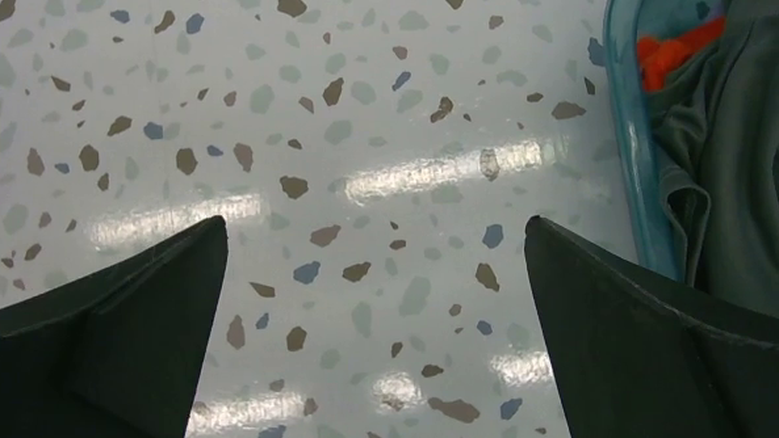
the cloth seen at [720, 110] less than 10 centimeters from the end effector fingertips
Return a boolean.
Answer:
false
